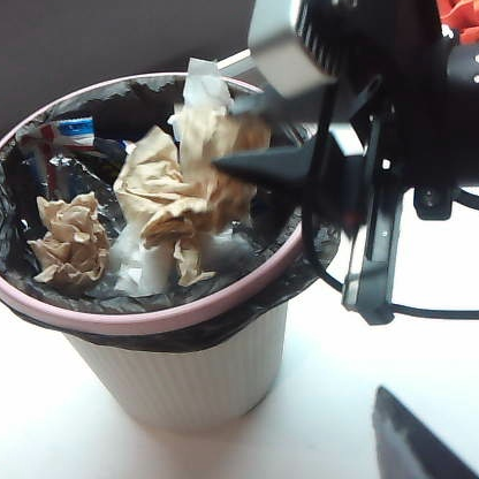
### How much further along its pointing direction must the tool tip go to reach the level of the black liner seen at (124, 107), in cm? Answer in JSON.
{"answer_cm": 36.5}

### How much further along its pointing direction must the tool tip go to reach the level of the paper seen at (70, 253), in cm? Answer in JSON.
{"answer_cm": 20.3}

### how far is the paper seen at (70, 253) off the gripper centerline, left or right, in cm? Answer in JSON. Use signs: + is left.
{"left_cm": 8.5}

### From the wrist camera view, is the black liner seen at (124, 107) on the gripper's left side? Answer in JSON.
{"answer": true}

